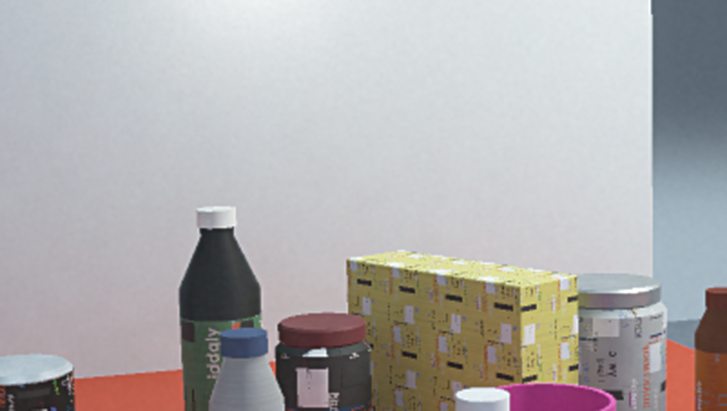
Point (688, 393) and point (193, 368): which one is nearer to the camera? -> point (193, 368)
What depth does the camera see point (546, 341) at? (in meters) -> 0.993 metres
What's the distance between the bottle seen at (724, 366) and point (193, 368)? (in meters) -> 0.416 metres
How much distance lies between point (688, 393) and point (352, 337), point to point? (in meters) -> 0.369 metres
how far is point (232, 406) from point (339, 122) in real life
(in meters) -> 0.596 metres
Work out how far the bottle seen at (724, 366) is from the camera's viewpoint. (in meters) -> 1.085 metres
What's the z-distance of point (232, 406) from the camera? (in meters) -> 0.839 metres
